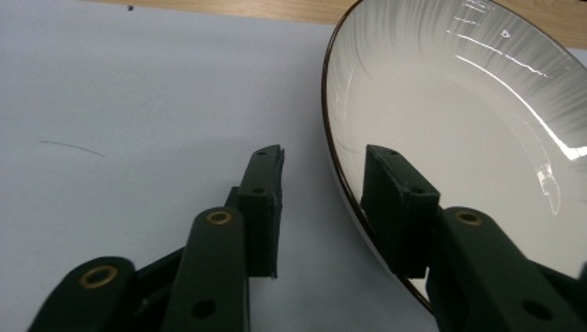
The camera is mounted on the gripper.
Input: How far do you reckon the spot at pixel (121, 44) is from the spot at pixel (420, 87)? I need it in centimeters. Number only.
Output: 14.8
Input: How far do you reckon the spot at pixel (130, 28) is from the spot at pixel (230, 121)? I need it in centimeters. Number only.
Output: 6.1
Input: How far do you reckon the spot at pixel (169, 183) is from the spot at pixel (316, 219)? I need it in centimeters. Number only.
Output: 5.7
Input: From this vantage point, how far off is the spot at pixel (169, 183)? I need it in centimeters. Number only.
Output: 10.8
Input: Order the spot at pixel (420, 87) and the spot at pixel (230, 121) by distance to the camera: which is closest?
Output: spot at pixel (230, 121)
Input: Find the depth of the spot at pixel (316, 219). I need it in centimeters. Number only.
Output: 11.9
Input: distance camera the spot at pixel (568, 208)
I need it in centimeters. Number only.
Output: 15.5
